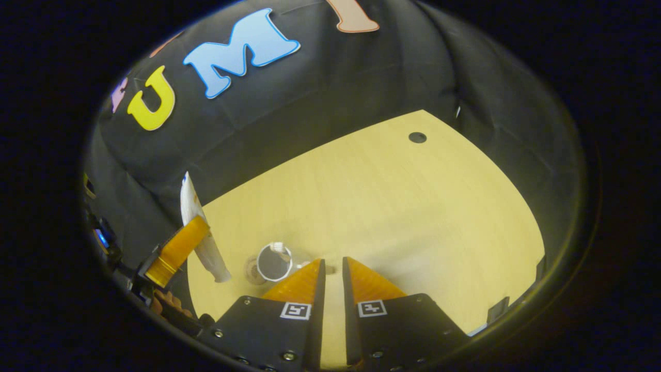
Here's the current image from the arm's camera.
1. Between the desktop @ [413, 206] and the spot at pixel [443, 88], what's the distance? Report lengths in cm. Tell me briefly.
Best guess: 65.4 centimetres.
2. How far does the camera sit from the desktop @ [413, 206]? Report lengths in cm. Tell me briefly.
It's about 31.6 centimetres away.
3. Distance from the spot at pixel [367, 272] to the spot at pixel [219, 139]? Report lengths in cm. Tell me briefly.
That's roughly 66.1 centimetres.
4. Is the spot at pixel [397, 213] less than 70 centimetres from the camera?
Yes
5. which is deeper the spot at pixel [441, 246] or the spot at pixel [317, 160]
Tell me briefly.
The spot at pixel [317, 160], by depth.
